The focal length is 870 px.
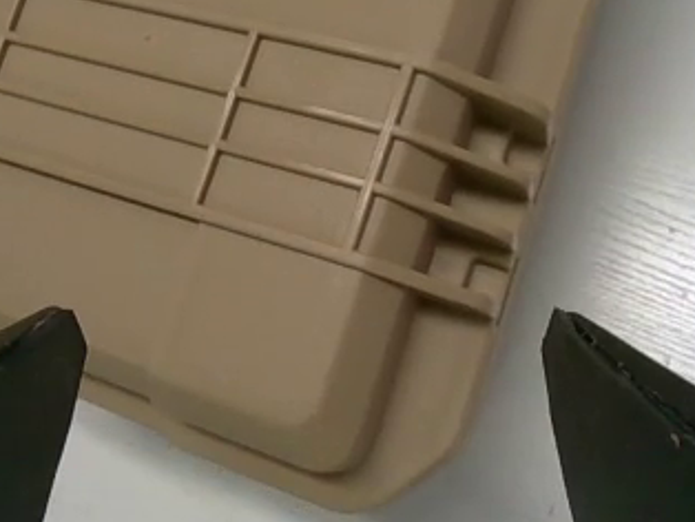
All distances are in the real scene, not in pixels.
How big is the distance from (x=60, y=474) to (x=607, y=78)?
14.29 inches

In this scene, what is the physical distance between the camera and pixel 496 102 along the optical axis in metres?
0.239

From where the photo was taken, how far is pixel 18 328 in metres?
0.131

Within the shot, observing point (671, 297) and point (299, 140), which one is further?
point (671, 297)

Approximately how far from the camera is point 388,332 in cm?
23.6

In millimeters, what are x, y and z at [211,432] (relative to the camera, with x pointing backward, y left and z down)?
(-256, 40, 50)

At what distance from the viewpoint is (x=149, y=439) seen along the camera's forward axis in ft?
1.550

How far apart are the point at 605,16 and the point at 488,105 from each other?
0.768 ft

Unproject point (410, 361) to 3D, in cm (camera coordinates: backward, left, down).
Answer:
(-24.2, -1.8, 2.8)

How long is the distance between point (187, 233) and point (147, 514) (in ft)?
0.896

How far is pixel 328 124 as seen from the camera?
23.4cm

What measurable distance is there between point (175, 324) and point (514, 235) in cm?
9.7

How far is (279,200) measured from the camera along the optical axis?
0.770 feet

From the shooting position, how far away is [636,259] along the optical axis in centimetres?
41.4

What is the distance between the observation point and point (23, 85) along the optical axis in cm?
26.4

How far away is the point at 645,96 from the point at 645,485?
358 mm

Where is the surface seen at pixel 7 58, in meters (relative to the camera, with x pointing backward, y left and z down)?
(-0.269, 0.107, -0.064)

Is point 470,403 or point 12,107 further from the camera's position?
point 12,107

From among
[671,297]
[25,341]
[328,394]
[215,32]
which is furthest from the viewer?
[671,297]

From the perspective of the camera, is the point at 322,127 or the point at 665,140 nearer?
the point at 322,127

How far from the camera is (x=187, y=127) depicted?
0.805 ft

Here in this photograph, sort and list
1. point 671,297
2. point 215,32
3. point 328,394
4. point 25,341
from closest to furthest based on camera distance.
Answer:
point 25,341 → point 328,394 → point 215,32 → point 671,297

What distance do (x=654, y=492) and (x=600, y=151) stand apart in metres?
0.349
